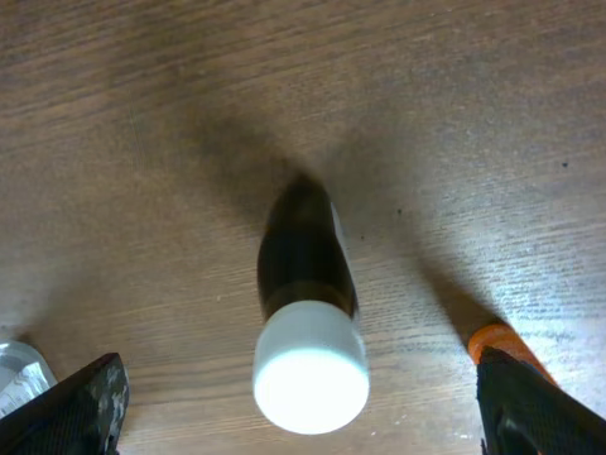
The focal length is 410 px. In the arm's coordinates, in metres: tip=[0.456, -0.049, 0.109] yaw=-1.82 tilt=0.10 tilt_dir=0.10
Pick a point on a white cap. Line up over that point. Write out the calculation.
White cap: pixel (311, 370)
Where the gripper would land: (286, 362)
Gap right in the picture ≈ 0.007 m
Gap up in the picture ≈ -0.001 m
Picture right, in the arm's axes = (cos(yaw), sin(yaw)) = (cos(-1.82), sin(-1.82)) = (-0.247, -0.969)
Picture up, in the arm's axes = (-sin(yaw), cos(yaw)) = (0.969, -0.247)
Move = gap right × picture right + gap up × picture up = 0.007 × (-0.247, -0.969) + (-0.001) × (0.969, -0.247) = (-0.003, -0.007) m
New position = tip + move = (0.456, -0.049) + (-0.003, -0.007) = (0.453, -0.056) m
Length of the move = √((-0.003)² + (-0.007)²) = 0.008 m
Lined up before moving (within 0.02 m)? 0.008 < 0.02, so yes
